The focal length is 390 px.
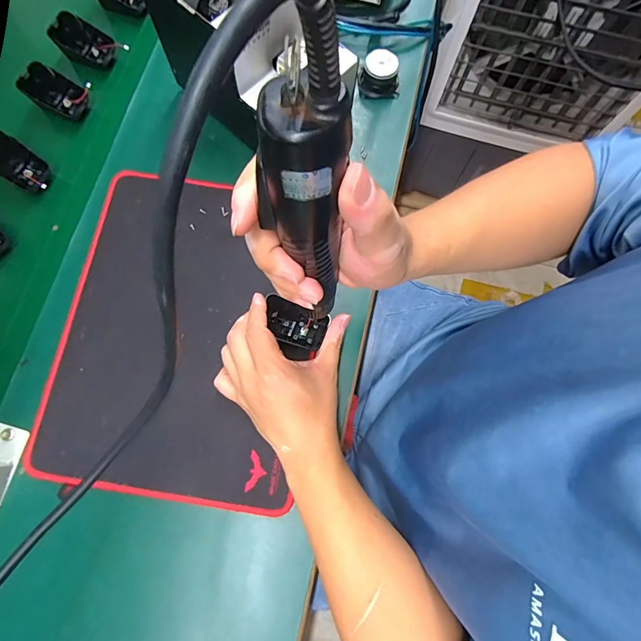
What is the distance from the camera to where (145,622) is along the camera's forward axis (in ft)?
1.182

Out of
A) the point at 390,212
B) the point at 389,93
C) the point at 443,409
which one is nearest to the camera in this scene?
the point at 390,212

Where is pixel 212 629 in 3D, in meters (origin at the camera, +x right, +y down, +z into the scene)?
(-0.098, 0.282, 0.358)

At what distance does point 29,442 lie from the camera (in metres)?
0.385

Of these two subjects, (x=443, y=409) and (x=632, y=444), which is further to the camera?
(x=443, y=409)

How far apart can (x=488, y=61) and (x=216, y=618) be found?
3.206ft

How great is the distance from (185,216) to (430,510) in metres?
0.391

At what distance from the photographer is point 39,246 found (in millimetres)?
444

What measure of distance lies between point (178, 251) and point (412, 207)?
923 millimetres

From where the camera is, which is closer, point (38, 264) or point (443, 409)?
point (443, 409)

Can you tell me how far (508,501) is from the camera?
0.253m

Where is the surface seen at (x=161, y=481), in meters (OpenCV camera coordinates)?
(-0.156, 0.157, 0.382)

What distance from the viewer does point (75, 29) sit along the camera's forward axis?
472mm

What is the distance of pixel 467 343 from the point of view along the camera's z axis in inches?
15.40

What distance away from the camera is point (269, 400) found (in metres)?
0.341

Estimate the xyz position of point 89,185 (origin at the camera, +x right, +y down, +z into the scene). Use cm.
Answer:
(-27.0, -15.8, 45.5)

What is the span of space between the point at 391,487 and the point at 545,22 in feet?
2.537

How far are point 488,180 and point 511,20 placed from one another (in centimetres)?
56.3

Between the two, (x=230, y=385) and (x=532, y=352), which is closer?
(x=532, y=352)

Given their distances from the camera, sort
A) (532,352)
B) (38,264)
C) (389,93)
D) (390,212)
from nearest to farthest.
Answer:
1. (390,212)
2. (532,352)
3. (38,264)
4. (389,93)

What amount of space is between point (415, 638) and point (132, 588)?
0.838 feet

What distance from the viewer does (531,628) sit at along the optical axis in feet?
0.713

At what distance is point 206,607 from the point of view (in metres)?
0.363
